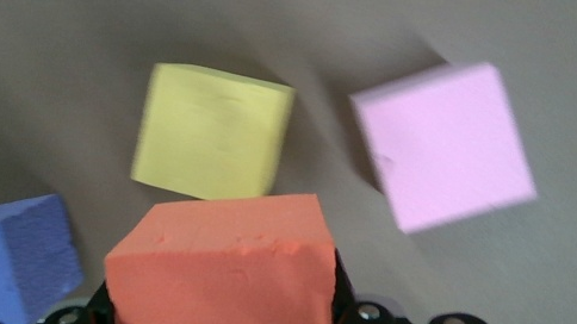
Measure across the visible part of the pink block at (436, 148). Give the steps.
Physical size ~ 6.2 cm
Opposite edges: (375, 167), (514, 124)
Size in pixels = sqrt((514 - 375)**2 + (167 - 124)**2) = 145 px
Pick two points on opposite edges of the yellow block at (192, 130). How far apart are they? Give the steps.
Physical size ~ 6.7 cm
Opposite edges: (143, 119), (279, 150)
Size in pixels = sqrt((279 - 143)**2 + (150 - 119)**2) = 139 px
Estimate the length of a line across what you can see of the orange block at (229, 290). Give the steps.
Physical size ~ 5.9 cm
Opposite edges: (110, 295), (334, 286)
Size in pixels = sqrt((334 - 110)**2 + (295 - 286)**2) = 224 px
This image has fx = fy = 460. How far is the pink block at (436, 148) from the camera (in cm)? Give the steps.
Distance = focal length * physical size / size in pixels = 460 * 6.2 / 145 = 19.7 cm
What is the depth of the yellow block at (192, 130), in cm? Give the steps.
Distance = focal length * physical size / size in pixels = 460 * 6.7 / 139 = 22.2 cm
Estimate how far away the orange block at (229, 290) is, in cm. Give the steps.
Distance = focal length * physical size / size in pixels = 460 * 5.9 / 224 = 12.1 cm
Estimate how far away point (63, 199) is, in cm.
29.0
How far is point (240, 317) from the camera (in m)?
0.121
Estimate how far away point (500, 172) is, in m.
0.199
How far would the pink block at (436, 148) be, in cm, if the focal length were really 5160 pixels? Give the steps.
Distance = focal length * physical size / size in pixels = 5160 * 6.2 / 145 = 220.6 cm
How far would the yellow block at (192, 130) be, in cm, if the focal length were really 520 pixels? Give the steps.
Distance = focal length * physical size / size in pixels = 520 * 6.7 / 139 = 25.1 cm
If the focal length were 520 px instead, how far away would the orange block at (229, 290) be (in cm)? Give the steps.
Distance = focal length * physical size / size in pixels = 520 * 5.9 / 224 = 13.7 cm
